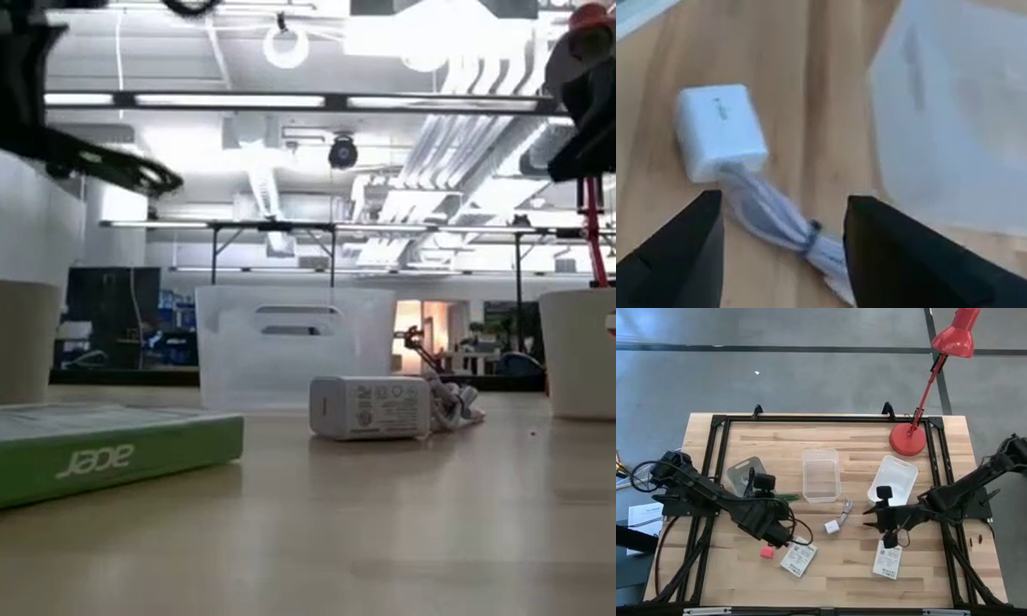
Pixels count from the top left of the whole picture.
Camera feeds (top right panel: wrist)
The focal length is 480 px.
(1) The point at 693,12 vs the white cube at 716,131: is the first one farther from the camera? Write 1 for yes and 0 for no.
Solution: 1
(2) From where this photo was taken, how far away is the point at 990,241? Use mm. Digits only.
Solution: 301
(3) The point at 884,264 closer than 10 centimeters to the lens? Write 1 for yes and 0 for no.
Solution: 1
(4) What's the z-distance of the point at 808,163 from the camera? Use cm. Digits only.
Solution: 28.4
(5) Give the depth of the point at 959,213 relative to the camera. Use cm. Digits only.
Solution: 28.4
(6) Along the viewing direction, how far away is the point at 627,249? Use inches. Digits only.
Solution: 8.7
